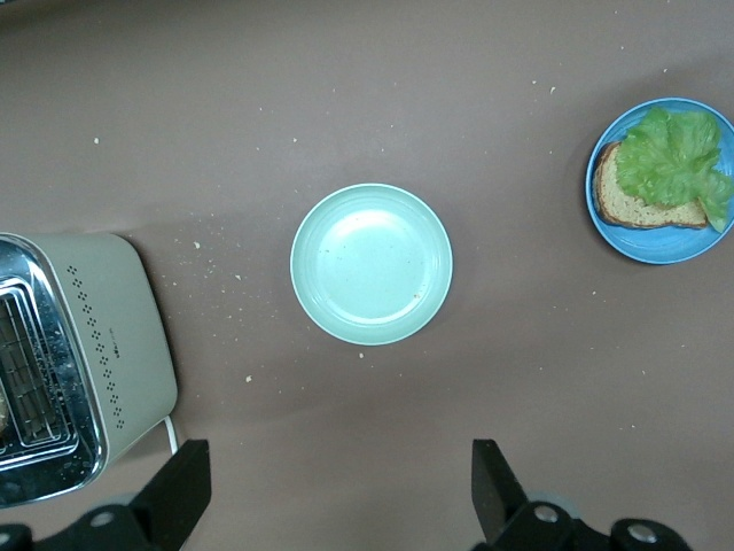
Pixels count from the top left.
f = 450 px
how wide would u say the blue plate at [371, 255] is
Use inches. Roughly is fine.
About 8 inches

